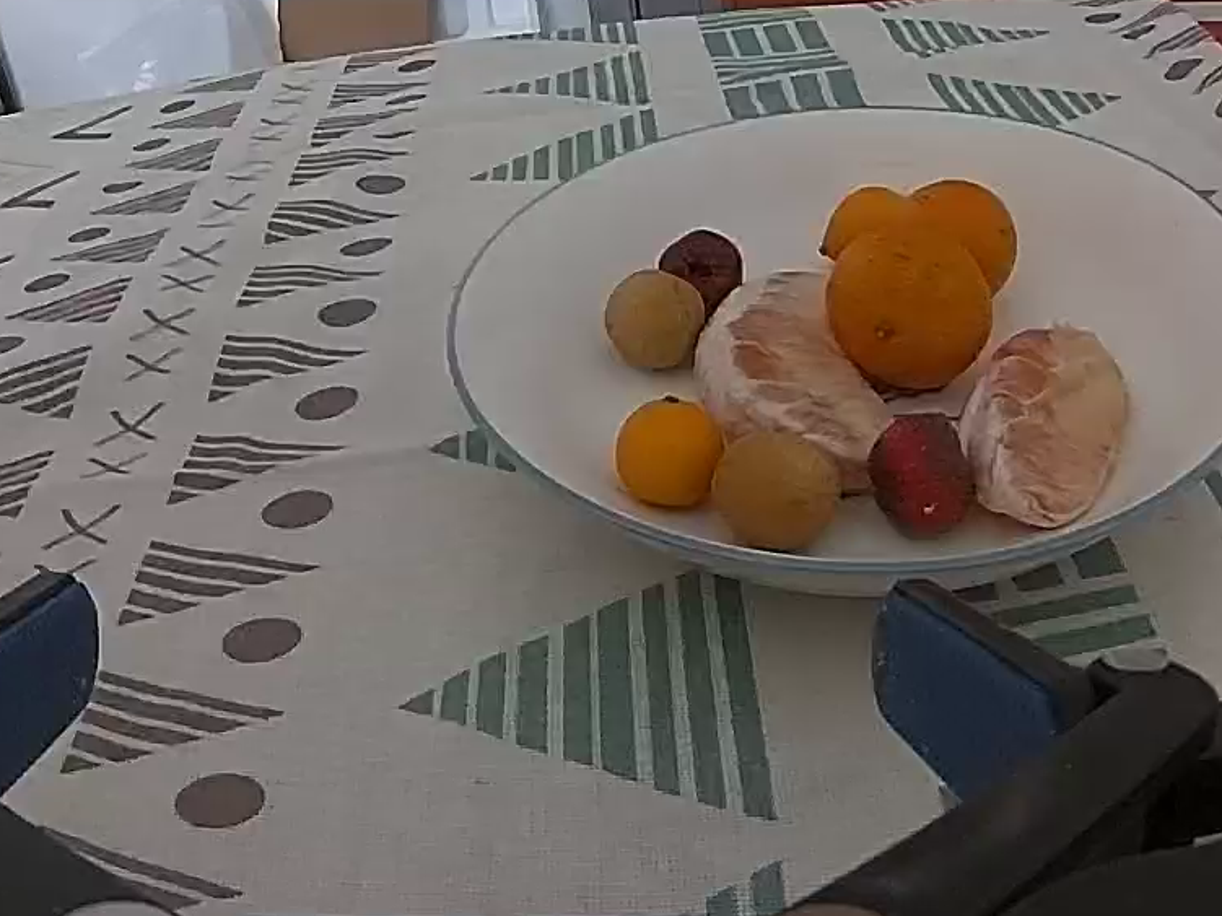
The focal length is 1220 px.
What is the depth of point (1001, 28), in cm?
51.6
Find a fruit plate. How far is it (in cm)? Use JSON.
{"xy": [1136, 259], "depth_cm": 29.2}
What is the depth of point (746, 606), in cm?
25.2
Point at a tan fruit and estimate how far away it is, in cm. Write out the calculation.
Position in the image: (773, 480)
Edges: (713, 492), (840, 492)
Size in the image = 840 - 713 = 127 px
Actual size ≈ 2.7 cm
Distance from the camera = focal length · actual size / size in the image = 1220 · 2.7 / 127 = 25.9 cm
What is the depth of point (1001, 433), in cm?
24.5
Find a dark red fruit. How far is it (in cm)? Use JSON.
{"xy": [702, 259], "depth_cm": 33.3}
